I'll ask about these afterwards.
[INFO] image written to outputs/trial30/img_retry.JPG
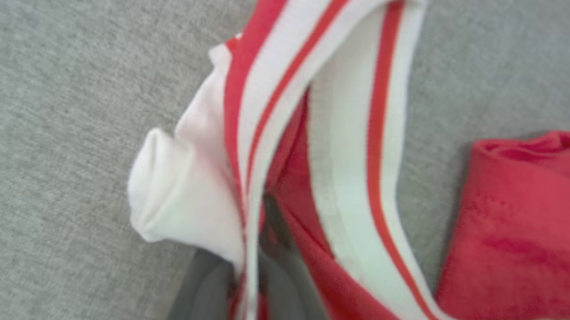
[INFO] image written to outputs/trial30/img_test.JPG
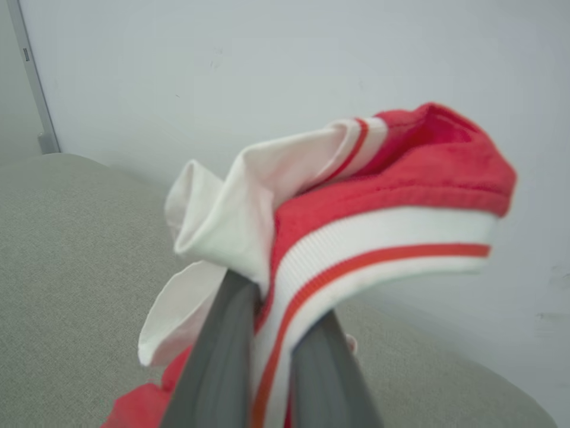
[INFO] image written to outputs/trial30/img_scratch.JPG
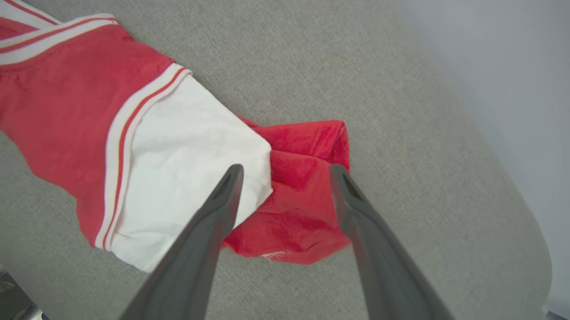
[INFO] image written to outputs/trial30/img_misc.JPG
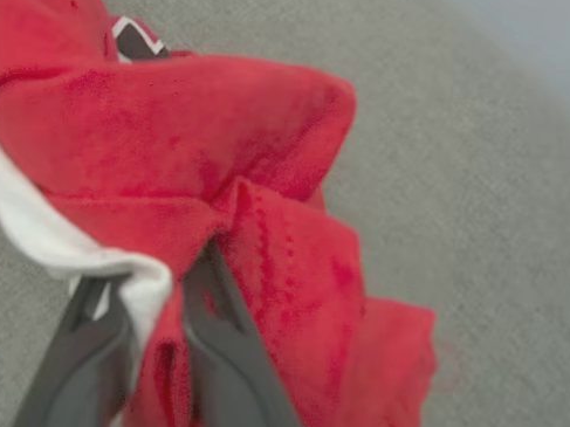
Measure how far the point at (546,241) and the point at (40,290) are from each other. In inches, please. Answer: Around 8.6 inches.
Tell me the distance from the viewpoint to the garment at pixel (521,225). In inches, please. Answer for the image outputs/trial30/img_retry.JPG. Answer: Roughly 4.4 inches from the viewpoint.
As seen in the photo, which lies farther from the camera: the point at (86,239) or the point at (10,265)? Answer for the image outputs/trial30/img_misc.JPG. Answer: The point at (10,265), by depth.
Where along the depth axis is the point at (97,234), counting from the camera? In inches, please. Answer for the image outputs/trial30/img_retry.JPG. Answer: 3.5 inches or so.
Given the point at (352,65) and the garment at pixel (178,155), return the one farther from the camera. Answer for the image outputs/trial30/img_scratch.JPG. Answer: The point at (352,65) sits farther back.
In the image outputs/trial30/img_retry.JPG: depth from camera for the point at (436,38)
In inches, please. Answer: The depth is 4.4 inches.
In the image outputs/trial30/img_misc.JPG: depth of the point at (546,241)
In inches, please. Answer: I'd say 11.2 inches.
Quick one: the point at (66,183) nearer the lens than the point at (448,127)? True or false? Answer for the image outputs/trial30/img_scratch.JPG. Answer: True
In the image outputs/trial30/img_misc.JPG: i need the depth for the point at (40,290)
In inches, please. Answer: That's 7.2 inches.
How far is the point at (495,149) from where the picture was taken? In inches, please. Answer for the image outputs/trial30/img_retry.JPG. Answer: That's 4.6 inches.
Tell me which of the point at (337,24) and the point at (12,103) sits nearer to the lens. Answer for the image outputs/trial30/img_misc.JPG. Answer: I'd say the point at (12,103).
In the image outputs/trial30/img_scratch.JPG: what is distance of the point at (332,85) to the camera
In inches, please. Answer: Close to 8.8 inches.
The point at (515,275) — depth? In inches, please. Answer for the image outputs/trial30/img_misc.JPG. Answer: Around 10.5 inches.
